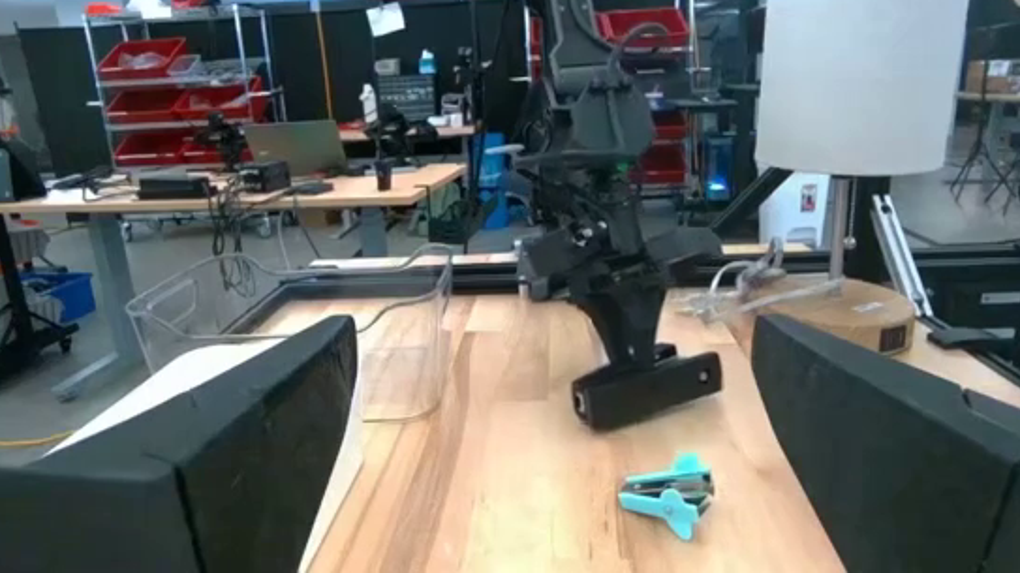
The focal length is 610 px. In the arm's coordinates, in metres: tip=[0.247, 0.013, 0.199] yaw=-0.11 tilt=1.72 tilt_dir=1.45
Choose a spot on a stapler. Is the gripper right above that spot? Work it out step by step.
Stapler: at (649, 387)
Spot straight below the gripper: below the picture
Gap right in the picture ~ 0.094 m
Gap up in the picture ~ 0.342 m
Picture right, in the arm's axes = (cos(yaw), sin(yaw)) = (cos(-0.11), sin(-0.11)) = (0.994, -0.110)
Picture up, in the arm's axes = (-sin(yaw), cos(yaw)) = (0.110, 0.994)
Move = gap right * picture right + gap up * picture up = 0.094 * (0.994, -0.110) + 0.342 * (0.110, 0.994) = (0.131, 0.330) m
Target = tip + move = (0.247, 0.013) + (0.131, 0.330) = (0.378, 0.343) m
Length of the move = sqrt(0.131**2 + 0.330**2) = 0.355 m
Lined up (within 0.02 m)? 0.355 >= 0.02, so no
